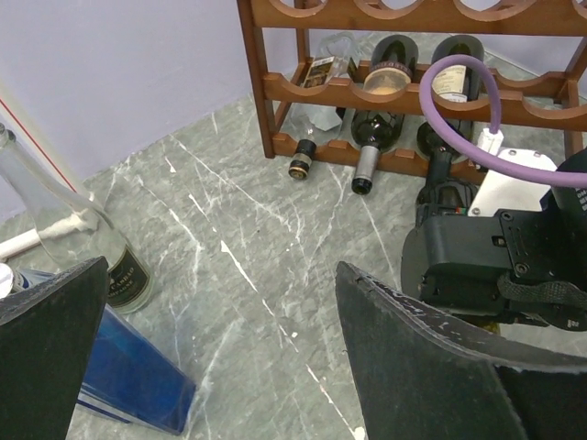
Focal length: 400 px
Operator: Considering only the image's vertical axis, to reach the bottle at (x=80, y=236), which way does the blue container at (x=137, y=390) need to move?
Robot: up
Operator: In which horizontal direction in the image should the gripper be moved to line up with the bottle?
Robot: left
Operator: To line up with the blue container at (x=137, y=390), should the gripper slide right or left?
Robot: left
